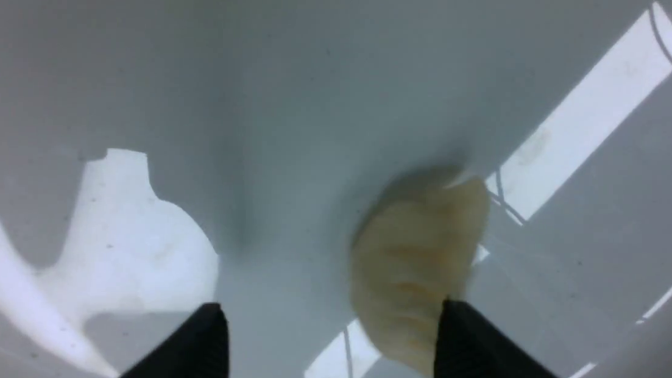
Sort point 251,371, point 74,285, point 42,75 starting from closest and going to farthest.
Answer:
point 42,75 < point 74,285 < point 251,371

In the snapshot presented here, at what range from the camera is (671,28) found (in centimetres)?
13.3

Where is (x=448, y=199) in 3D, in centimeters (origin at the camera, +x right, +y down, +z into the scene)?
(2.9, 0.3, 14.1)

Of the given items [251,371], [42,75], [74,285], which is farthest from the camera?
[251,371]

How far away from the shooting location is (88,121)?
0.394 ft

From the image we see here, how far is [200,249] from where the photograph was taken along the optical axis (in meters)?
0.137

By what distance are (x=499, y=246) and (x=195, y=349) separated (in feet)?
0.301

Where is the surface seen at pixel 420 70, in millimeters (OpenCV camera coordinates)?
(19, -27, 128)

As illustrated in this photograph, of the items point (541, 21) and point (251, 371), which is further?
point (251, 371)

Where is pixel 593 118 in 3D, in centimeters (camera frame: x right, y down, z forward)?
(6.4, -1.7, 14.0)

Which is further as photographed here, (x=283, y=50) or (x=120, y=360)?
(x=120, y=360)

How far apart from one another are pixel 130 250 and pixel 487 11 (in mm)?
100

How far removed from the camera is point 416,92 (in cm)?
13.0

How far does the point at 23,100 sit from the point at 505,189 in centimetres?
11.5

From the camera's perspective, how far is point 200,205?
0.434 feet

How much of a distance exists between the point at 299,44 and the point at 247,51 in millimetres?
11

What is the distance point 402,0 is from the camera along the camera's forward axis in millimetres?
121

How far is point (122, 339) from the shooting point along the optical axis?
0.144 meters

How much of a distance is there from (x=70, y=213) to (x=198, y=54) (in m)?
0.048

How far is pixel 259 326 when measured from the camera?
0.491 feet

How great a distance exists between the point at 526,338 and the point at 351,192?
0.249ft

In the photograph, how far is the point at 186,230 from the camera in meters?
0.134
